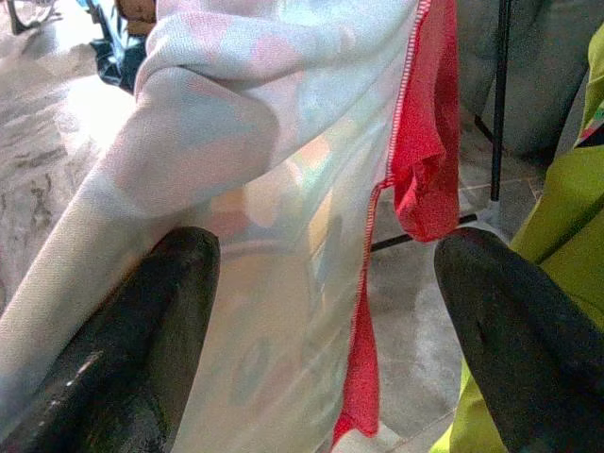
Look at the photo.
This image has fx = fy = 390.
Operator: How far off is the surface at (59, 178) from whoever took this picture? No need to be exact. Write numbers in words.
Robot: one hundred seventeen centimetres
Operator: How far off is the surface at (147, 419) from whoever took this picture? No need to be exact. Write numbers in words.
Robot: six centimetres
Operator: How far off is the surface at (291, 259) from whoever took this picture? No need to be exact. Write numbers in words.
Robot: seventeen centimetres
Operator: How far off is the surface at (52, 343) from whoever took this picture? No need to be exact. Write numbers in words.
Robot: six centimetres
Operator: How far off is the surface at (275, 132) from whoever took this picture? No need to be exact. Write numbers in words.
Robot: ten centimetres
